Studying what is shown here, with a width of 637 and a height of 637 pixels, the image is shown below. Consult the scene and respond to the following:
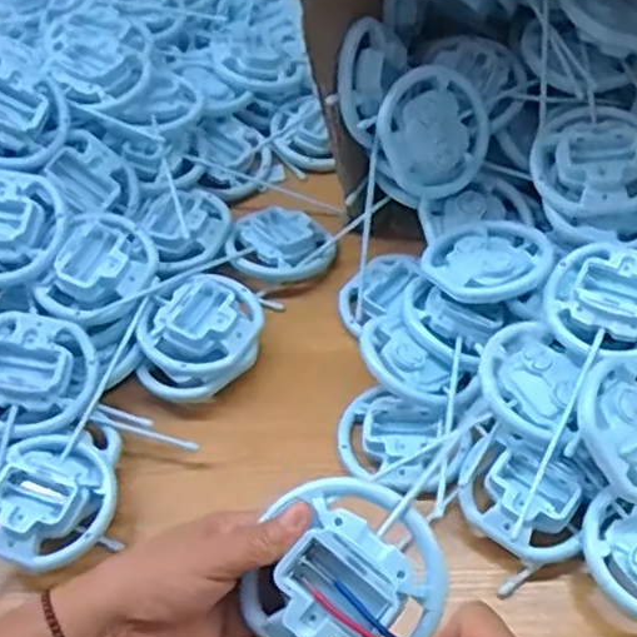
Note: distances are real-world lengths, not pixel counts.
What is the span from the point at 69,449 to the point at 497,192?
0.428 meters

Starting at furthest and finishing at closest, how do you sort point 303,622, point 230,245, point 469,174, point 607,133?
point 230,245 → point 469,174 → point 607,133 → point 303,622

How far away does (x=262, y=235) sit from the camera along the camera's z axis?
2.390 ft

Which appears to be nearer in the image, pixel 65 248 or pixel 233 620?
pixel 233 620

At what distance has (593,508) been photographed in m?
0.513

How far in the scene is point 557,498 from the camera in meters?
0.520

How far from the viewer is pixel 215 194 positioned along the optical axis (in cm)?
80.1

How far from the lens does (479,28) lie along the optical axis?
728mm

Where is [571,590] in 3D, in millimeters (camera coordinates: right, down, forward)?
(178, 192, 521)

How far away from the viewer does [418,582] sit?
1.226ft

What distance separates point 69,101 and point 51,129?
1.56 inches

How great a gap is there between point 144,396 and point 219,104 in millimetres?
326

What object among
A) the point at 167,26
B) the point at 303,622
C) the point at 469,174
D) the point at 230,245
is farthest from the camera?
the point at 167,26

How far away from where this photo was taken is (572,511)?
1.708ft

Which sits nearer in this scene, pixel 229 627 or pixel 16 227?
pixel 229 627

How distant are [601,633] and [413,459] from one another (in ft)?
0.578

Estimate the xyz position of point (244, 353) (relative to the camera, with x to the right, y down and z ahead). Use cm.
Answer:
(-6.1, 3.0, 64.9)

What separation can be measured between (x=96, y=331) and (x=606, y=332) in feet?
1.351

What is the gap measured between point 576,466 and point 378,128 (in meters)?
0.311

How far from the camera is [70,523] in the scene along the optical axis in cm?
56.7

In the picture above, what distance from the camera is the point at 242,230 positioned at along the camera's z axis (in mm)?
735

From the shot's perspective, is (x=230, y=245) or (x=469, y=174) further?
(x=230, y=245)

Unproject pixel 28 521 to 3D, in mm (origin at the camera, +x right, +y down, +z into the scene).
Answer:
(-207, 146, 554)
